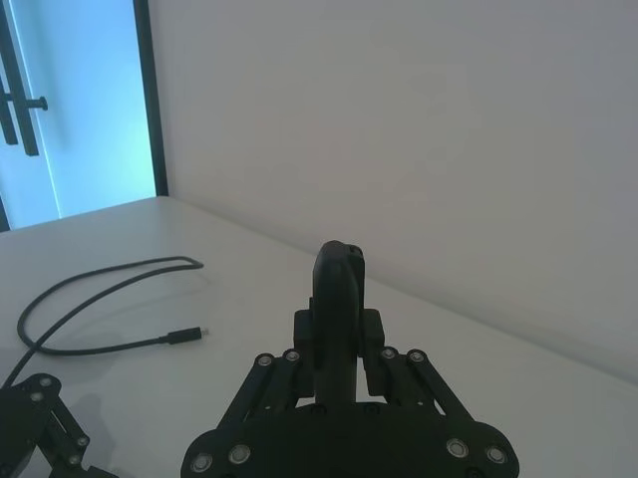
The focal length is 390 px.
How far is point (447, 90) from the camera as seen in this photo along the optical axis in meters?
0.377

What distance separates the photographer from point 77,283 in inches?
16.93

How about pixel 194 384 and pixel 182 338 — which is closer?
pixel 194 384

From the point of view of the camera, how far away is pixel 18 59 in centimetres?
110.1

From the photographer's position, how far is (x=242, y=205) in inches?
24.70

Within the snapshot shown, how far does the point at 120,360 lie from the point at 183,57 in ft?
1.592

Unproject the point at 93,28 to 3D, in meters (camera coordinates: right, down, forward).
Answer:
(-0.486, -0.450, 0.827)

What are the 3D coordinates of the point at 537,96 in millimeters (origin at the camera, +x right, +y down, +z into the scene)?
(185, -122, 331)

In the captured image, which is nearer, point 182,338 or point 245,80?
point 182,338

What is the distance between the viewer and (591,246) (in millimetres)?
339

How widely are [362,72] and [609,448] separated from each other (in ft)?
1.303

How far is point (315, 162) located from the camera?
508mm

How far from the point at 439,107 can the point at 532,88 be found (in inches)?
3.32

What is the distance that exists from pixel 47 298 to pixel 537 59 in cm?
51.6

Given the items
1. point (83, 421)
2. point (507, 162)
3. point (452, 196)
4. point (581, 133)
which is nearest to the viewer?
point (83, 421)

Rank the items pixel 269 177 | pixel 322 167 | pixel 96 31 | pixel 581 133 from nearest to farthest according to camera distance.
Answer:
pixel 581 133 < pixel 322 167 < pixel 269 177 < pixel 96 31

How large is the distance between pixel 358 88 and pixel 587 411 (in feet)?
1.217

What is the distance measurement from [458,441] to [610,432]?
27.0cm

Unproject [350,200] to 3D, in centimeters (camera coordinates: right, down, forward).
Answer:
(3.7, -4.8, 49.0)

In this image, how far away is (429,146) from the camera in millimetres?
406

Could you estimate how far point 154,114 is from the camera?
69.7 cm

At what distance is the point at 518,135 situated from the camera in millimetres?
350

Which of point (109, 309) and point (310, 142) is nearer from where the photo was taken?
point (109, 309)
